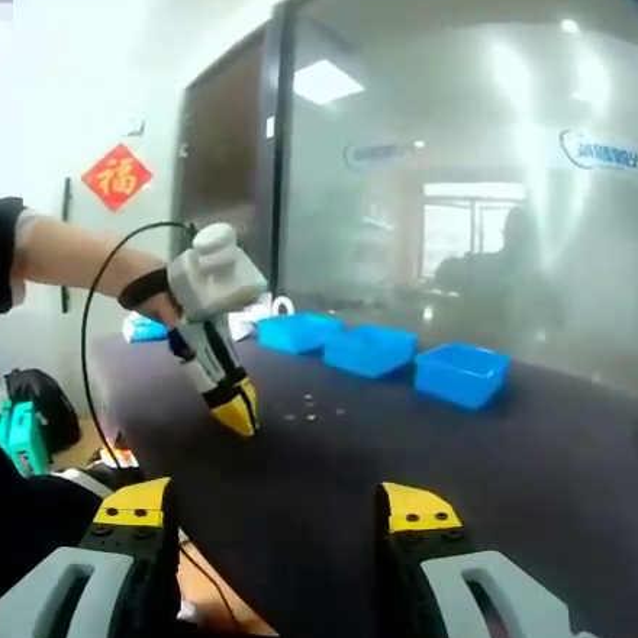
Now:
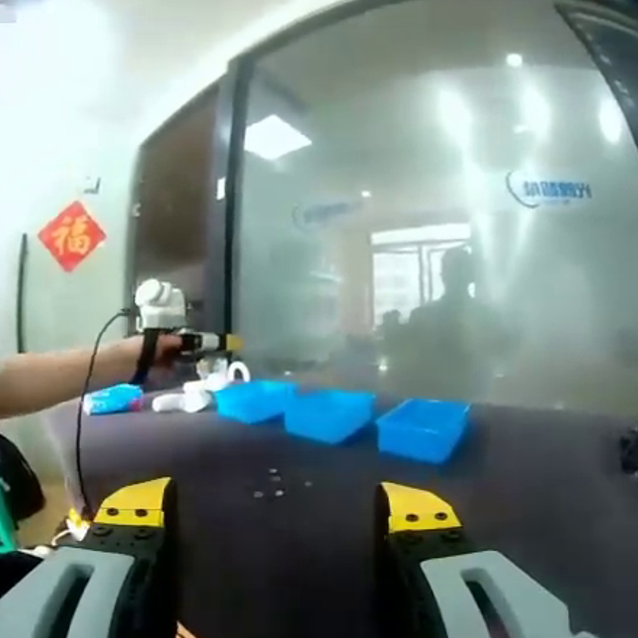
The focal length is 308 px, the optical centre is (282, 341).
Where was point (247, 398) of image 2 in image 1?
[289, 330]
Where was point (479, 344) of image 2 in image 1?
[524, 302]
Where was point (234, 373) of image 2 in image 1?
[278, 307]
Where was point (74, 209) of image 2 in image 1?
[119, 151]
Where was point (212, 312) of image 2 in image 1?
[259, 250]
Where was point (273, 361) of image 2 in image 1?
[319, 297]
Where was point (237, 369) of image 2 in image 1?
[281, 303]
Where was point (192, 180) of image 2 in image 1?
[239, 123]
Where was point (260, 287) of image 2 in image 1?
[308, 226]
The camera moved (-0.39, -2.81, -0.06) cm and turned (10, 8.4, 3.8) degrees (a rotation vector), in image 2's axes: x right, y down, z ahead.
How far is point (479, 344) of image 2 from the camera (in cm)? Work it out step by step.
Match in image 1: (524, 302)
Lens distortion: too large to triangulate
Depth by eye ≈ 61.7 cm
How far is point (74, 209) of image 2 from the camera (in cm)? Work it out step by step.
Match in image 1: (119, 151)
Lens distortion: too large to triangulate
Depth by eye ≈ 142.0 cm
